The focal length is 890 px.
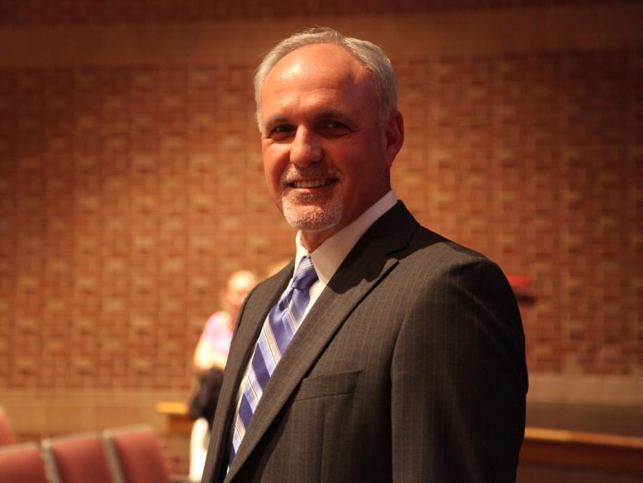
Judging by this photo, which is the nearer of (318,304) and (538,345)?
(318,304)

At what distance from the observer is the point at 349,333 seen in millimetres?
1556

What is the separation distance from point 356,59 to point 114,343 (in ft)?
21.9

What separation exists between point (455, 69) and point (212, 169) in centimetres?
231

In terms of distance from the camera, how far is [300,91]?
1.71m

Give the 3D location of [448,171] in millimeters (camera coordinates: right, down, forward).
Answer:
(1084, -603, 7622)

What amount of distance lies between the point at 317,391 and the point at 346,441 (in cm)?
10

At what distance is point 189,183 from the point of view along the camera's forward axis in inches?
315

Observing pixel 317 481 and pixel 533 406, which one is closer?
pixel 317 481

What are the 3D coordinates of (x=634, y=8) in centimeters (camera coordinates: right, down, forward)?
(259, -193, 739)

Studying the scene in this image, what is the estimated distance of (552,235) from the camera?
24.3ft

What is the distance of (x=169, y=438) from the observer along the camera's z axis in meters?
7.79

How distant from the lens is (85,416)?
25.9 feet

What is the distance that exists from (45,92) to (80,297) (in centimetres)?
193

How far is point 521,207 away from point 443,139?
0.89 meters

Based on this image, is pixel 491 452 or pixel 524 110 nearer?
pixel 491 452

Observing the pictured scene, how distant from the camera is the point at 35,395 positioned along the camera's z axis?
8.01 metres

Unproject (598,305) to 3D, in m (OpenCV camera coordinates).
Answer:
(2.27, 0.52, 7.30)

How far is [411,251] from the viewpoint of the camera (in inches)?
64.4

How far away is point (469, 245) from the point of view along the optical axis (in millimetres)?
7541

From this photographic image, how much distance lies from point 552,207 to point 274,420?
6.22 m
